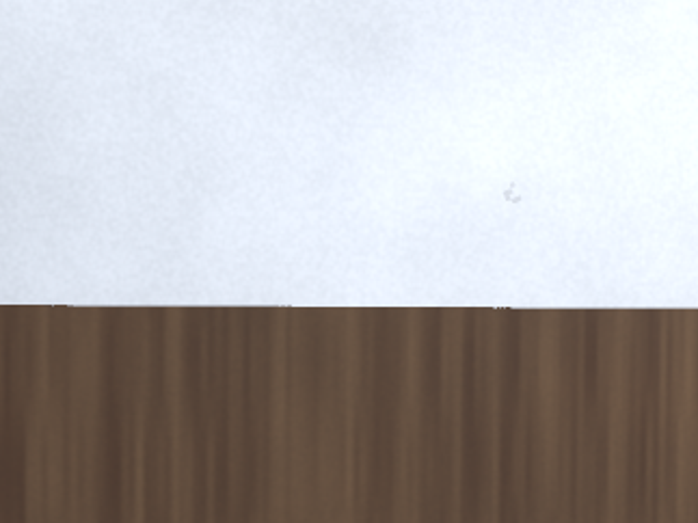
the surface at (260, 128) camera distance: 15.9 centimetres
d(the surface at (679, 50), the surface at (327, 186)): 4.9 centimetres
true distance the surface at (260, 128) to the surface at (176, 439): 4.0 centimetres
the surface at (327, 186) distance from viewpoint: 15.9 centimetres
